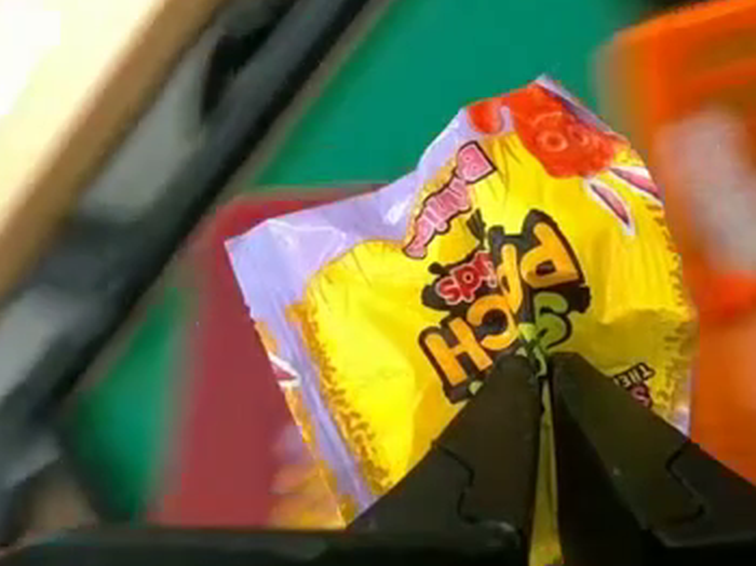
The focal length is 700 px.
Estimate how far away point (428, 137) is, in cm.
31.7
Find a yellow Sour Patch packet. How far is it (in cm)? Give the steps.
Position in the image: (500, 258)
Opposite edges: (279, 374), (669, 231)
Size in the image = √((669 - 279)² + (374 - 231)²) = 415 px
True size ≈ 6.9 cm
Depth = focal length · true size / size in the image = 700 · 6.9 / 415 = 11.6 cm
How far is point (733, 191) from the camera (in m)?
0.23
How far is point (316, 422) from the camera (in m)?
0.12
